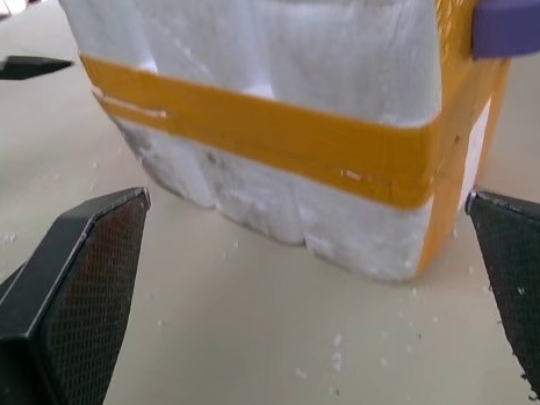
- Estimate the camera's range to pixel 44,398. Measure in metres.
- about 0.061 metres
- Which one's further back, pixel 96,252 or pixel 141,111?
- pixel 141,111
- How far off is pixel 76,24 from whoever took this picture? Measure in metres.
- about 0.270 metres
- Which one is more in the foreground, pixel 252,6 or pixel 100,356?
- pixel 100,356
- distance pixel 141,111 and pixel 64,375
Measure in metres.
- about 0.257 metres
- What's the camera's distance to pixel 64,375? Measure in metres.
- about 0.061 metres
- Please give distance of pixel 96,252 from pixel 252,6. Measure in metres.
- about 0.143 metres
